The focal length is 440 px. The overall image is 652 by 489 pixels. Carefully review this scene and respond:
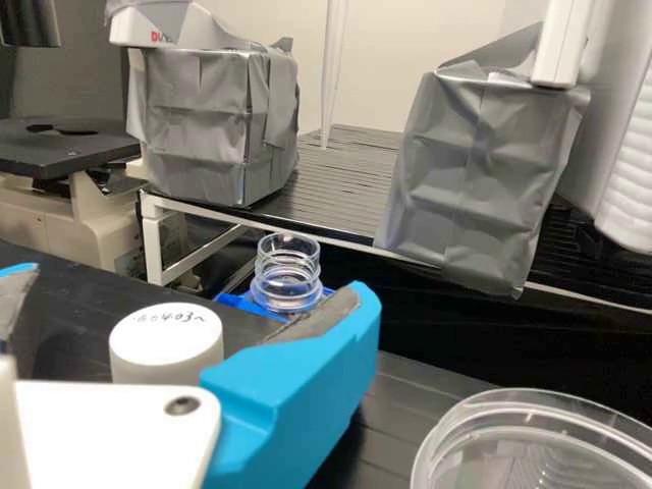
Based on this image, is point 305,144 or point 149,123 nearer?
point 149,123

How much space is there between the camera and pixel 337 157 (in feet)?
1.84

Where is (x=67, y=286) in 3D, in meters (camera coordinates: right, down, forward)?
(-0.135, 0.022, 0.235)

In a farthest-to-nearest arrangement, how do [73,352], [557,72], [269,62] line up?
[269,62] → [557,72] → [73,352]

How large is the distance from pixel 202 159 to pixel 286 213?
0.249 feet

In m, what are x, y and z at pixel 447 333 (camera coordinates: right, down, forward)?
(0.137, 0.099, 0.499)

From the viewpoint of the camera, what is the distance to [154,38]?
1.047 feet

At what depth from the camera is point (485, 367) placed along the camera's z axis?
496 mm

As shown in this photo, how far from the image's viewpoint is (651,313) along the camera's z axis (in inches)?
10.93

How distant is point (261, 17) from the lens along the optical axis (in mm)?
870

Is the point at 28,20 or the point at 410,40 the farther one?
the point at 410,40

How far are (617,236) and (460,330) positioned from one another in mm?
282

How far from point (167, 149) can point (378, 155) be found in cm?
31.5

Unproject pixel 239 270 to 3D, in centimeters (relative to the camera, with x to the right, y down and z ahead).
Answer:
(-11.1, 3.3, 57.6)

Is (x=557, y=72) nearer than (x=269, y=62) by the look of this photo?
Yes

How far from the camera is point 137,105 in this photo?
346mm

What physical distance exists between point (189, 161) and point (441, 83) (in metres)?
0.20

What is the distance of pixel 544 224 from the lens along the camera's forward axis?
0.36 meters

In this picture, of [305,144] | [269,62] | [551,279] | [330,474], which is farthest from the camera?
[305,144]

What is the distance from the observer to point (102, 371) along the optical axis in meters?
0.18

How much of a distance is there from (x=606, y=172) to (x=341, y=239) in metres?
0.17

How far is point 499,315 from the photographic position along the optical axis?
48.0cm

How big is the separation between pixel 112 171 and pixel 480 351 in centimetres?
41.5
